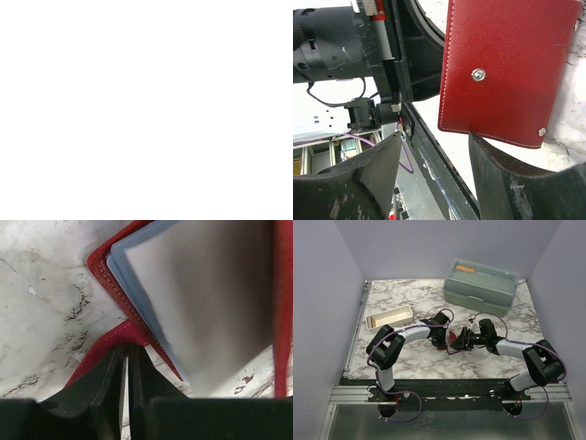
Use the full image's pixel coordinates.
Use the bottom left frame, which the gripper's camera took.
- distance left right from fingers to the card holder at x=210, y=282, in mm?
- 40 millimeters to the right, approximately.
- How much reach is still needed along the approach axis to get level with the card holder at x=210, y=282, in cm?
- Approx. 1.5 centimeters.
